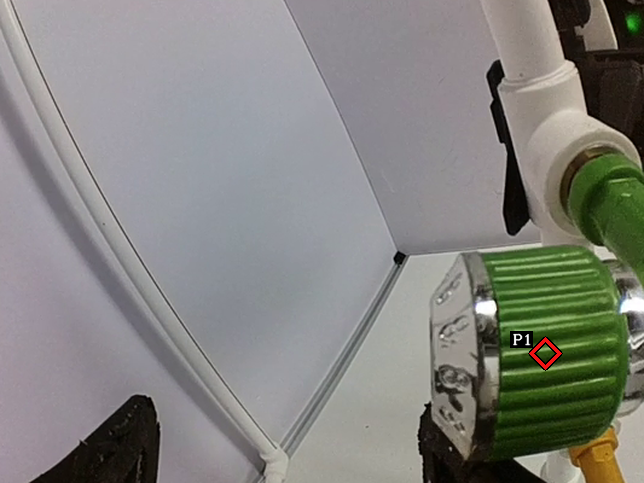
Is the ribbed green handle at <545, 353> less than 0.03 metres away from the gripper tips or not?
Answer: no
